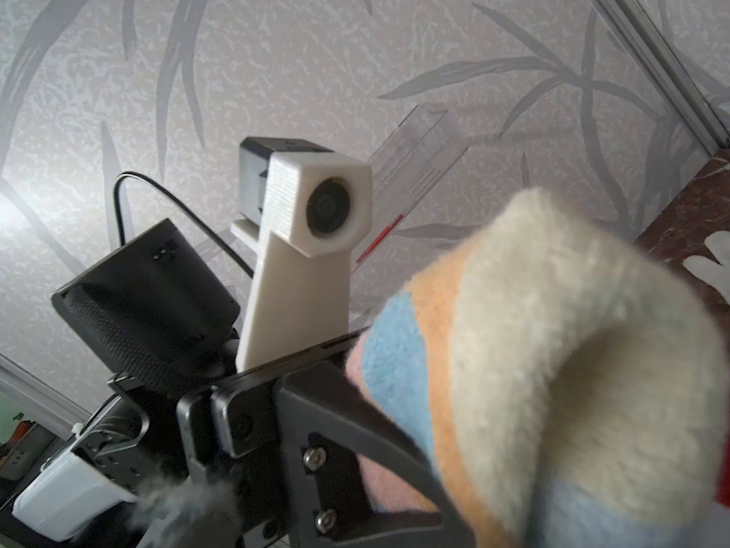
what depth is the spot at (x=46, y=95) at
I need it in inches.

25 in.

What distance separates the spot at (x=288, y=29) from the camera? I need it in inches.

24 in.

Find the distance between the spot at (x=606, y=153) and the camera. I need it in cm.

62 cm.

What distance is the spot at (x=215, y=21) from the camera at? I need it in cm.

60 cm.

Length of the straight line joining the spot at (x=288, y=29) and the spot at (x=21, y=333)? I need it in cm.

62 cm.

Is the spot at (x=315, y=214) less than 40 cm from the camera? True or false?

True.

